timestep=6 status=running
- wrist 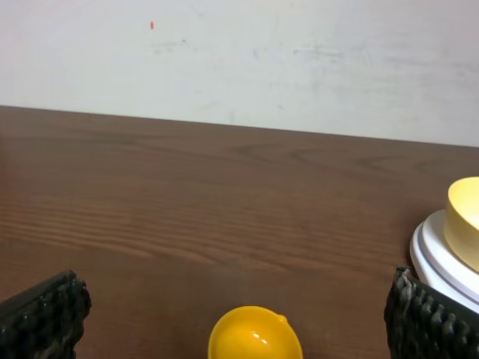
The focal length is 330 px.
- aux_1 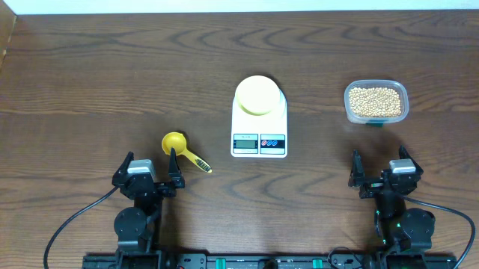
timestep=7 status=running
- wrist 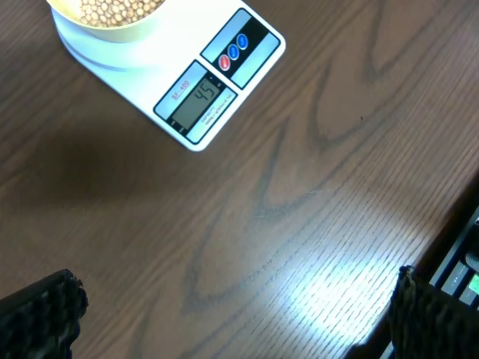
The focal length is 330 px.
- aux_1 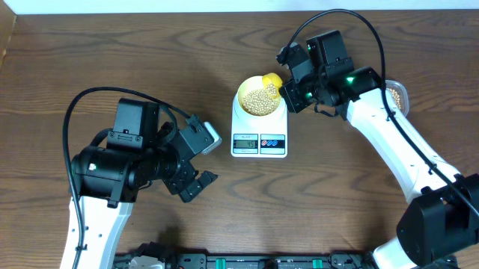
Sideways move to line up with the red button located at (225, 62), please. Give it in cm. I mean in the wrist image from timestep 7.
left 1.4 cm
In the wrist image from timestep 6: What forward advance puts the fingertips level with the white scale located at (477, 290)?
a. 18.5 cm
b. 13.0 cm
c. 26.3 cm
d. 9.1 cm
b
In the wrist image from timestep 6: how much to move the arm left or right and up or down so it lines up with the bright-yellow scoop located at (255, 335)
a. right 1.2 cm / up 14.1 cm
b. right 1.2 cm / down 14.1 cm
b
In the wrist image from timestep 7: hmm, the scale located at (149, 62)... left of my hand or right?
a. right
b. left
b
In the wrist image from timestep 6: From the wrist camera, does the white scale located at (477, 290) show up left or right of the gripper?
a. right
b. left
a
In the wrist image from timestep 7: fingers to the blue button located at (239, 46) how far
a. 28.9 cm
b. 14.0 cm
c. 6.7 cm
a
